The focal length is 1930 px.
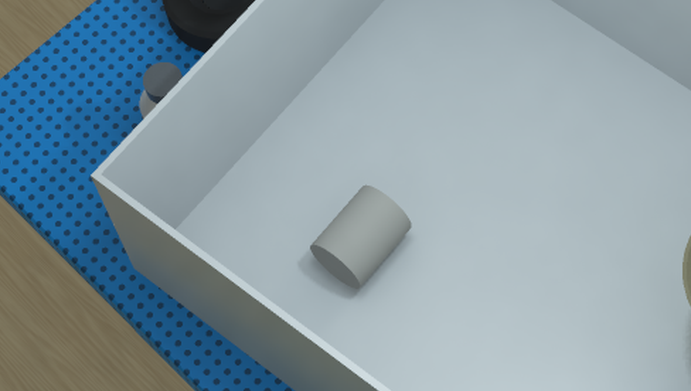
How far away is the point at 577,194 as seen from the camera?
60.42 inches

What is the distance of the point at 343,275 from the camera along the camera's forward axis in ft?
4.927

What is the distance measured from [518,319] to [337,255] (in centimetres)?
15.0

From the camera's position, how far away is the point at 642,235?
1515mm

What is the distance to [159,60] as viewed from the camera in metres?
1.623

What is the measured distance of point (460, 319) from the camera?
4.915 ft

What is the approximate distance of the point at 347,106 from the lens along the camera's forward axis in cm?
158.6

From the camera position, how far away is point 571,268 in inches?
59.38

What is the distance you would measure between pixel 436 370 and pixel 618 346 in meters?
0.141

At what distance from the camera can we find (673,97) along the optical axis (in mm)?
1565

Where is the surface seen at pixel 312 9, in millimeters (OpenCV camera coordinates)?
(-26, -146, 1519)

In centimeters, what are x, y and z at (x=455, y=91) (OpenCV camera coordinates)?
(9.0, -8.6, 158.4)

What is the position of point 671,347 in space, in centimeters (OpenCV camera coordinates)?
(25.0, 11.7, 147.3)

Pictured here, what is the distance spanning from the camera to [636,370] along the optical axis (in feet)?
4.816
